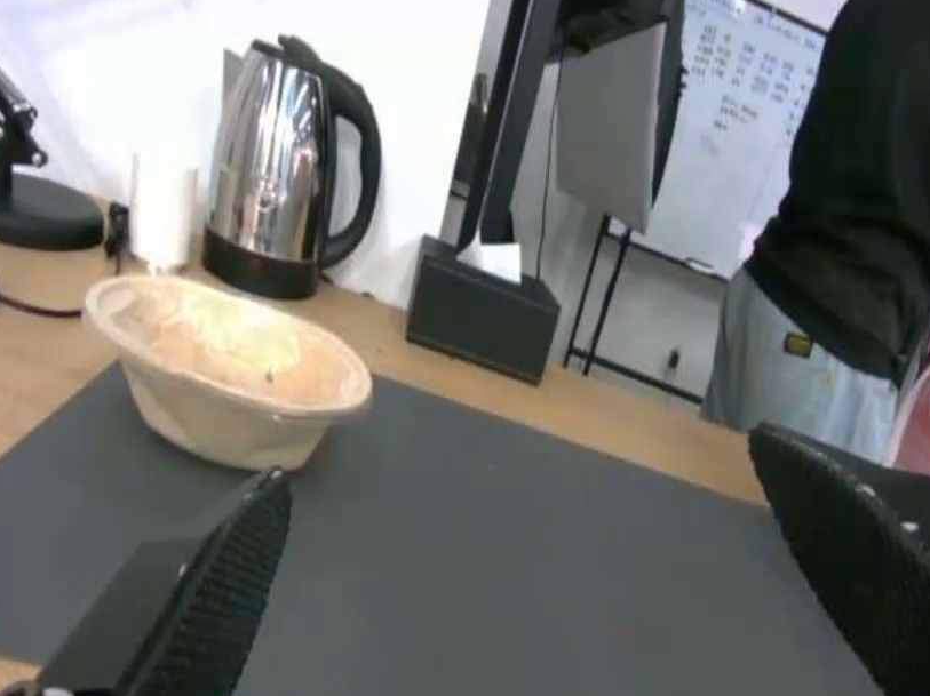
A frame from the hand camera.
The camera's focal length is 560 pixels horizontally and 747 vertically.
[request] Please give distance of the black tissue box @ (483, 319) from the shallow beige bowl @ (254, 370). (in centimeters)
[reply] Around 35.8 cm.
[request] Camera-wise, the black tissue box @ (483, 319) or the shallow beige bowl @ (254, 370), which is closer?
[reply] The shallow beige bowl sits closer.
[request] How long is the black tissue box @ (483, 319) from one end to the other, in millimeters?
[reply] It's about 197 mm long.
